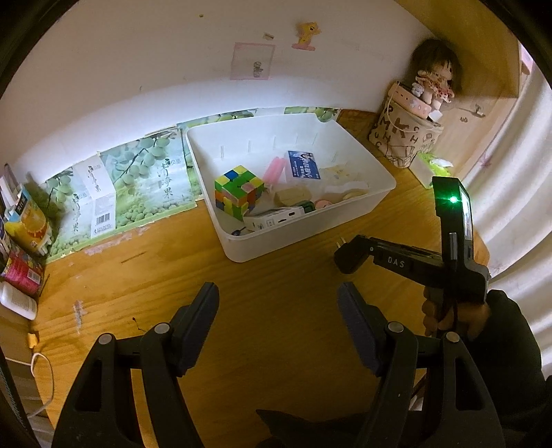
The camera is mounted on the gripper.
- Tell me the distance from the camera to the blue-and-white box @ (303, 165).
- 0.381 metres
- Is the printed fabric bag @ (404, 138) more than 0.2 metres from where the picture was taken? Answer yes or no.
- yes
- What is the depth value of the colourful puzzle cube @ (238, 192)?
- 0.294 metres
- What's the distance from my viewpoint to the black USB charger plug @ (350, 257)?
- 0.278 metres
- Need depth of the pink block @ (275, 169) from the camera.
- 0.380 metres
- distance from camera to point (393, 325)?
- 0.073 metres
